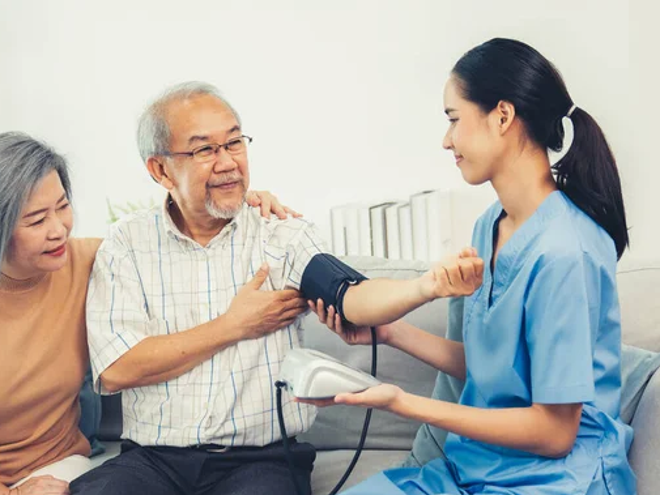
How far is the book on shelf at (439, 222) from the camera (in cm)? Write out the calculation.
Edge pixels: (438, 191), (440, 260)
Physical span ≈ 24.4 cm
Span in the image = √((440 − 438)² + (260 − 191)²) = 69 px
Focal length ≈ 910 px
Depth = focal length × physical span / span in the image = 910 × 24.4 / 69 = 321.8 cm
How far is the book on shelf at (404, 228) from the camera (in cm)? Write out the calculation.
Edge pixels: (404, 203), (406, 260)
Physical span ≈ 19.9 cm
Span in the image = √((406 − 404)² + (260 − 203)²) = 57 px
Depth = focal length × physical span / span in the image = 910 × 19.9 / 57 = 317.7 cm
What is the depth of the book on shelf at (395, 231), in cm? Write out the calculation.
Edge pixels: (397, 203), (397, 260)
Physical span ≈ 19.6 cm
Span in the image = 260 − 203 = 57 px
Depth = focal length × physical span / span in the image = 910 × 19.6 / 57 = 312.9 cm
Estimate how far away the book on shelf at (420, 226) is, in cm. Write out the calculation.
Edge pixels: (421, 191), (417, 260)
Physical span ≈ 24.3 cm
Span in the image = √((421 − 417)² + (260 − 191)²) = 69 px
Depth = focal length × physical span / span in the image = 910 × 24.3 / 69 = 320.5 cm
